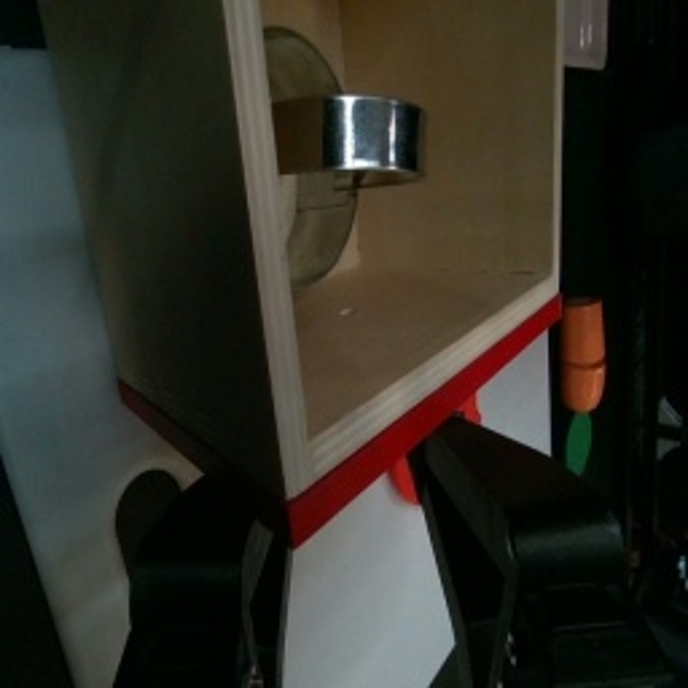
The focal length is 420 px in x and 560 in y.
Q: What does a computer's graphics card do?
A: It produces the images that are shown on the screen.
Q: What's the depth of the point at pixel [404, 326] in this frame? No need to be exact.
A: The camera sees the point at pixel [404, 326] at a depth of 11 cm.
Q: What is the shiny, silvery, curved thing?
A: It looks like a curved metal band, possibly a handle or ring.
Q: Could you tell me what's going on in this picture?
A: A black gripper is up close to an open-fronted wooden box with a red bottom edge, with a shiny metal band inside it and a toy-like orange and green object off to the side.
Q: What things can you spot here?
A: Wooden box, shiny metal band, clear round piece, orange and green object, black gripper fingers
